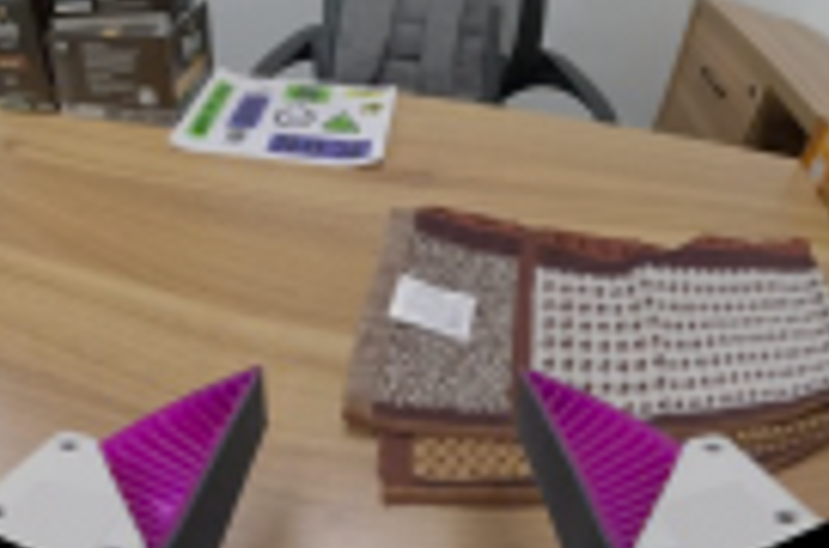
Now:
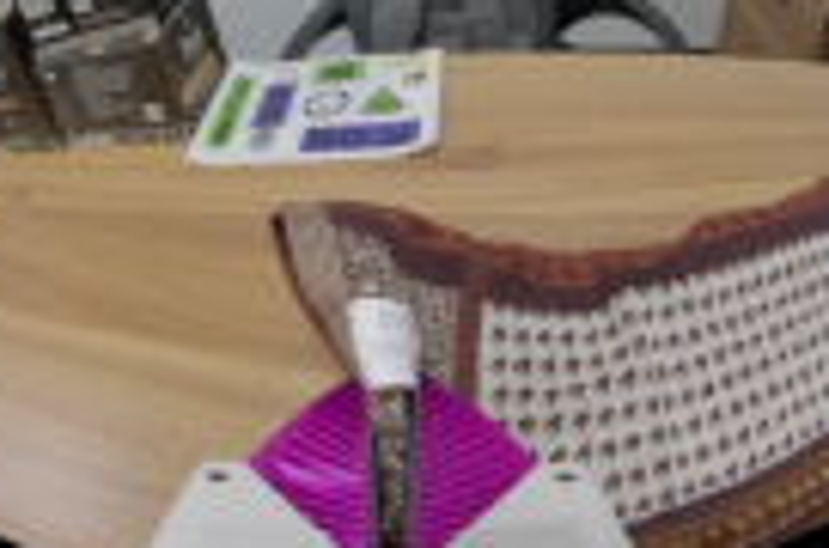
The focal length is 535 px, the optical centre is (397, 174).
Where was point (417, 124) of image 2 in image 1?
[367, 145]
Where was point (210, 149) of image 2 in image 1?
[190, 136]
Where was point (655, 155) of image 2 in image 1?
[563, 196]
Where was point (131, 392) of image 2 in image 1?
[100, 318]
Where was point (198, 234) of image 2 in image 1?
[173, 202]
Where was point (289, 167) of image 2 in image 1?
[256, 162]
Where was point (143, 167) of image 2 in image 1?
[128, 142]
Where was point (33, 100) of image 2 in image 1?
[39, 65]
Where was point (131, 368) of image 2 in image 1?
[102, 299]
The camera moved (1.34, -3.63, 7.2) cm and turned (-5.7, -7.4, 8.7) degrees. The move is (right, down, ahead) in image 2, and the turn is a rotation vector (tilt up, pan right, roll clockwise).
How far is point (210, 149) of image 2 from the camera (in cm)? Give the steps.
In image 1: (190, 136)
Lens distortion: too large to triangulate
Depth by eye ≈ 40.5 cm
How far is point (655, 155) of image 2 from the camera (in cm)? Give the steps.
In image 1: (563, 196)
Lens distortion: too large to triangulate
Depth by eye ≈ 34.3 cm
